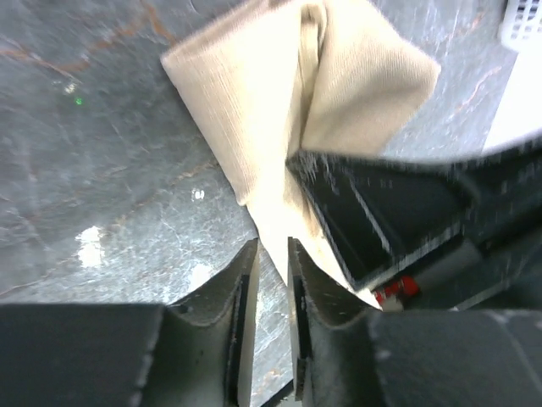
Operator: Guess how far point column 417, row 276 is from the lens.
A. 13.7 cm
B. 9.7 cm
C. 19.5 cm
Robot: A. 13.7 cm
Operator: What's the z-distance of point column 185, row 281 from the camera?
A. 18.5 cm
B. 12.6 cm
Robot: A. 18.5 cm
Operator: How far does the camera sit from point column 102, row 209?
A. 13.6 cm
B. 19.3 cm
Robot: A. 13.6 cm
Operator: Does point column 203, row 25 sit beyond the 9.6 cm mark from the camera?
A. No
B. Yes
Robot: B. Yes
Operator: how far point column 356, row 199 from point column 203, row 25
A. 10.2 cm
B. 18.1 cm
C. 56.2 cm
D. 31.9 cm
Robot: A. 10.2 cm
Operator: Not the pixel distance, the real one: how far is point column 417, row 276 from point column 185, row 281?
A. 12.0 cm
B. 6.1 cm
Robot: A. 12.0 cm
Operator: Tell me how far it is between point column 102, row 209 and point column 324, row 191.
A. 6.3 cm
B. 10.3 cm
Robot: B. 10.3 cm
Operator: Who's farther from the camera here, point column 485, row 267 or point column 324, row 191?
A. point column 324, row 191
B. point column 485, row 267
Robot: A. point column 324, row 191
